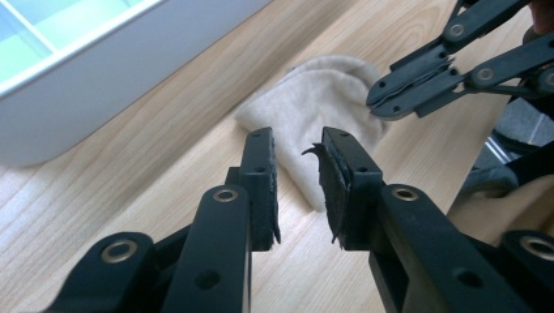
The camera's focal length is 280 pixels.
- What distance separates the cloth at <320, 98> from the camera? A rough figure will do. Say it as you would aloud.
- One hundred ninety-nine millimetres
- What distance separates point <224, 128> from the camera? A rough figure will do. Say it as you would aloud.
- One hundred eighty-eight millimetres
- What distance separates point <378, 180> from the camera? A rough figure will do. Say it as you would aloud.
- Seventy-six millimetres
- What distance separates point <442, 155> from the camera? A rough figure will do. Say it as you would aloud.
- Two hundred thirty-nine millimetres
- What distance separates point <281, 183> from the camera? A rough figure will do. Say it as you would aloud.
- One hundred ninety millimetres
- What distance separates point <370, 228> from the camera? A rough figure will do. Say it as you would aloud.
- Eighty-one millimetres
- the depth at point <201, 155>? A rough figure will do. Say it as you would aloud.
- One hundred eighty millimetres
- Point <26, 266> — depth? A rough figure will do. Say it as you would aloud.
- One hundred forty millimetres
